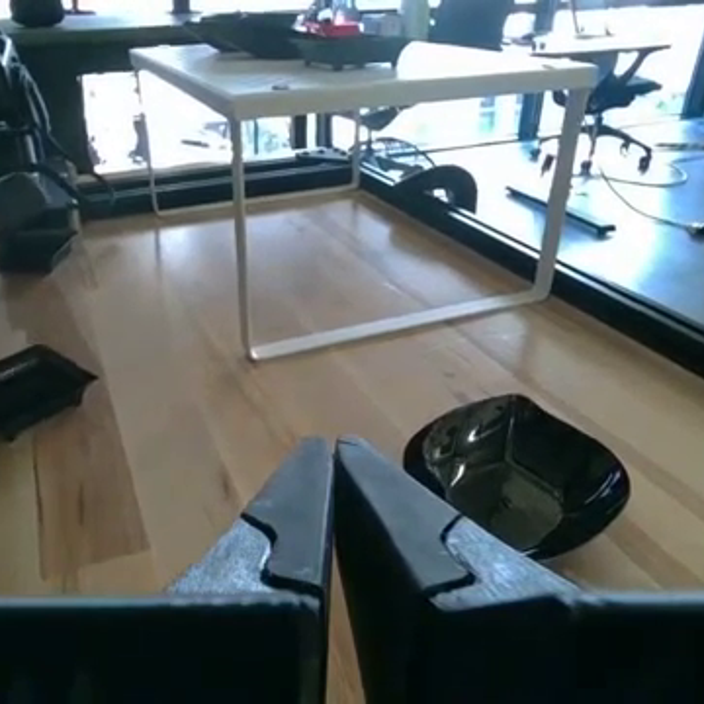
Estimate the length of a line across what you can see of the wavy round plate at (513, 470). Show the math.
Real size ≈ 7.9 cm
Edges: (440, 416), (605, 529)
Size in the image = √((605 − 440)² + (529 − 416)²) = 200 px
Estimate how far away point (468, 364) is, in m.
0.38
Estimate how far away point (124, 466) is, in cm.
30.8
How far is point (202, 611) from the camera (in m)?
0.04
